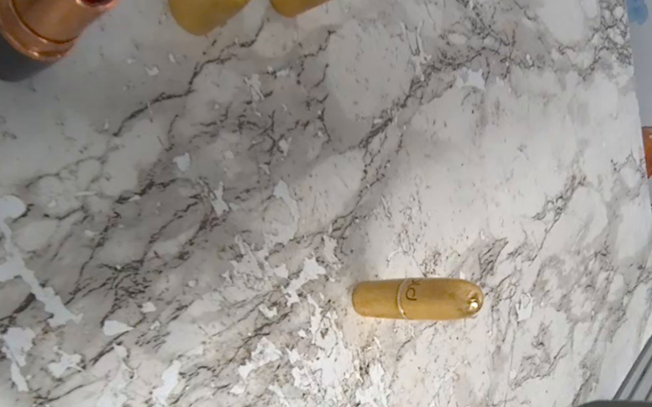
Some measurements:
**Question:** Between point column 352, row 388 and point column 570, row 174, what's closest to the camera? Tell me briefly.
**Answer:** Should be point column 352, row 388.

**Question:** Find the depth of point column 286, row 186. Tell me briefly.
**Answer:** Looks like 27.0 cm.

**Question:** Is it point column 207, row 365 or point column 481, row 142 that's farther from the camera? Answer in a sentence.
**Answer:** It would be point column 481, row 142.

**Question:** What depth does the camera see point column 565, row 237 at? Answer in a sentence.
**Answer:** That's 45.1 cm.

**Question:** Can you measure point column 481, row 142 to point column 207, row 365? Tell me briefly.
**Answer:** roughly 23.1 cm

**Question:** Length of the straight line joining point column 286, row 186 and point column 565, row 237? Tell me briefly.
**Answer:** 28.4 cm

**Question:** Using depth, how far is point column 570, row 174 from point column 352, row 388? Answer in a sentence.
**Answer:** I'd say 28.7 cm.

